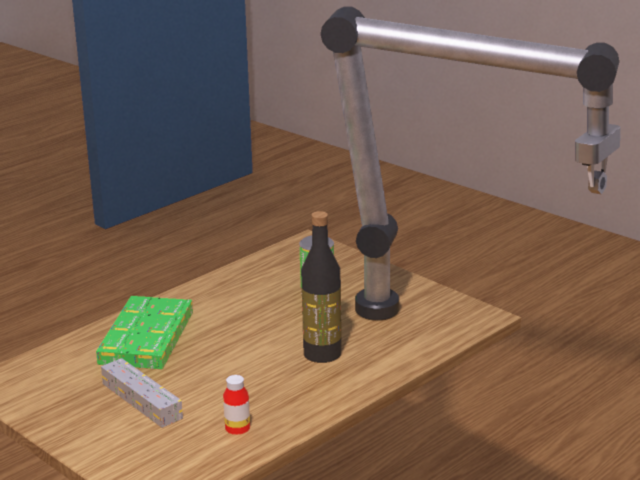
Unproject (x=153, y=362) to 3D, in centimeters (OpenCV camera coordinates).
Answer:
(-32.3, 23.8, 255.8)

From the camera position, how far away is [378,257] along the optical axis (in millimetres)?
2662

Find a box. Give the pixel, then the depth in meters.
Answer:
[142, 392], 2.413 meters

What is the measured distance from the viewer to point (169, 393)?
2408 millimetres

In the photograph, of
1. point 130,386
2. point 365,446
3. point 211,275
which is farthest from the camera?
point 365,446

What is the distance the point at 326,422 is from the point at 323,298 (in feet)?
0.831

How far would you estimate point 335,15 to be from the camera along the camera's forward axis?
2.483 metres

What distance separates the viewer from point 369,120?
2573 millimetres

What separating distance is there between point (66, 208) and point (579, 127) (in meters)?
2.032

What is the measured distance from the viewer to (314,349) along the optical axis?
2.563 m

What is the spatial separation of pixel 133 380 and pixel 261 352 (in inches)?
11.23

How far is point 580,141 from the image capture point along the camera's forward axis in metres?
2.437

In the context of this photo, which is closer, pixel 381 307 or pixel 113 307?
pixel 381 307

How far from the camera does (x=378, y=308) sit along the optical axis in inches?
106.53

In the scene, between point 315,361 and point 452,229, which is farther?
point 452,229

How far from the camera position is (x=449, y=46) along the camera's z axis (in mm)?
2449

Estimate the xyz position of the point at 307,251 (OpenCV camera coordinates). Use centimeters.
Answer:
(-2.6, 2.4, 279.0)

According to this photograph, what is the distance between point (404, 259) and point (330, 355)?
224.6cm
